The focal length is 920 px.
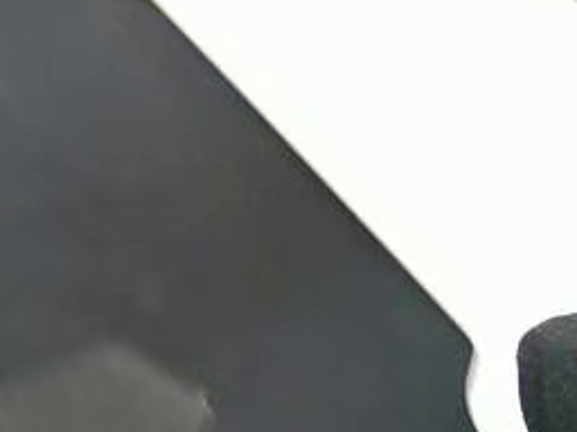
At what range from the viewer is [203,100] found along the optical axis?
38.2 cm

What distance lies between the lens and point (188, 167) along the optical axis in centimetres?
34.3

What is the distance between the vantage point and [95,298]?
0.929ft

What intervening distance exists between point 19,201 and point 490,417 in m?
0.171

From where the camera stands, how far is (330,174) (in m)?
0.339

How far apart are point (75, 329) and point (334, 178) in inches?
4.43

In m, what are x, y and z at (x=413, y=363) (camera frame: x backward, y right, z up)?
(-0.273, 0.035, -0.043)

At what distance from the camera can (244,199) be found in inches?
12.98

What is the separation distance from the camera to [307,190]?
336 mm

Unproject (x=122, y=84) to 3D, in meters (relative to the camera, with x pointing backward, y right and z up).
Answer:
(-0.388, -0.071, 0.055)

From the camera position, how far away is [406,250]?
1.006 ft

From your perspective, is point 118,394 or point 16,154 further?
point 16,154

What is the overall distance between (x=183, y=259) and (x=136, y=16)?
0.186 metres

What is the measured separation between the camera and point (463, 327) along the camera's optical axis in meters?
0.286

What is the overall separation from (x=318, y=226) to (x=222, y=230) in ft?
0.109

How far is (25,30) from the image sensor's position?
42.3 cm

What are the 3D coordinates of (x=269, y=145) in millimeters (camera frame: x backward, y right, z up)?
(-359, -8, 27)

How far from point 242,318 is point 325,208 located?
63 millimetres

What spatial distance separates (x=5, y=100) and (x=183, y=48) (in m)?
0.089
